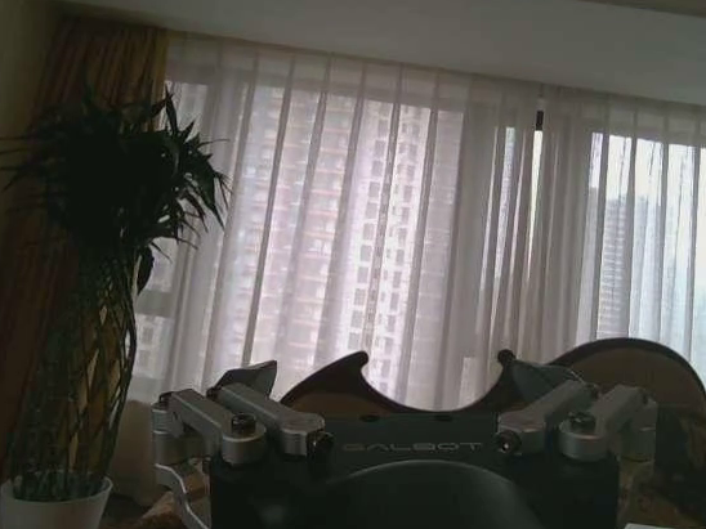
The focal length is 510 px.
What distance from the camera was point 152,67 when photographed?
243.5 cm

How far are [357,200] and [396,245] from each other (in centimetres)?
29.5

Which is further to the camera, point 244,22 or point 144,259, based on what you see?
point 244,22

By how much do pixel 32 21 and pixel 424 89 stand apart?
1835mm

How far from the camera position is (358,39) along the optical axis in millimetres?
2255

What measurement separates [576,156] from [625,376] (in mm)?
1279

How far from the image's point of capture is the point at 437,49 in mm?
2230

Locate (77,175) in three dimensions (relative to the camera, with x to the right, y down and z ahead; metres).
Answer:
(-0.906, -0.294, 1.688)

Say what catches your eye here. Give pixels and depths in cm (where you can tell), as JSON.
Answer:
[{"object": "potted plant", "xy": [95, 313], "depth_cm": 178.5}, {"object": "curtained window", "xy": [470, 234]}]

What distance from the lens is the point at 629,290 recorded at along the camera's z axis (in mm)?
2502

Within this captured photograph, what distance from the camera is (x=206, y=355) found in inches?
96.19

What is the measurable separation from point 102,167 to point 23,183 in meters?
0.892

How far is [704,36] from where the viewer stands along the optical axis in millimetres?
1813

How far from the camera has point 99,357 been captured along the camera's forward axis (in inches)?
76.80

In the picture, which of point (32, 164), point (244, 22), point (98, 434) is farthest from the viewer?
point (244, 22)

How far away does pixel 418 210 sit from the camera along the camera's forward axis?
8.265 ft

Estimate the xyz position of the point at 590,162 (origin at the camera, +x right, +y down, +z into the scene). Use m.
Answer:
(1.230, -0.528, 2.568)

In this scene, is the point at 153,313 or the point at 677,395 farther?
the point at 153,313
